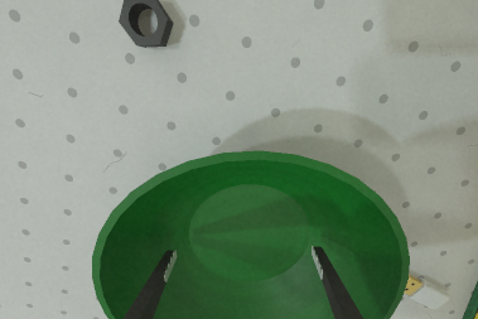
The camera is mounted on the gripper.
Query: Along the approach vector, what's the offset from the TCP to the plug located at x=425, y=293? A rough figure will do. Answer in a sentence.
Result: In the gripper's forward direction, the gap from the tips to the plug located at x=425, y=293 measures 16 mm.
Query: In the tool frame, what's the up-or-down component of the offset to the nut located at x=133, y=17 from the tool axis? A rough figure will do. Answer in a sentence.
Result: The gripper's vertical error to the nut located at x=133, y=17, expressed in its own frame, is 104 mm up.
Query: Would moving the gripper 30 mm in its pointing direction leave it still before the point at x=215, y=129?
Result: no
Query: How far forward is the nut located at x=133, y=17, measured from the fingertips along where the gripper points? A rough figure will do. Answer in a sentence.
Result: Along where the gripper points, the separation between its tips and the nut located at x=133, y=17 is 11 mm.
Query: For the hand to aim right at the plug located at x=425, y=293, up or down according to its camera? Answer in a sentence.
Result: For the jaws to point directly at the plug located at x=425, y=293, the camera frame direction is down.
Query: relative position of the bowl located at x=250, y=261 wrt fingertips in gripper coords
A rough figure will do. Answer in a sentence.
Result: Your fingertips get to the bowl located at x=250, y=261 if you move the hand 4 mm right, 23 mm down and 17 mm forward.
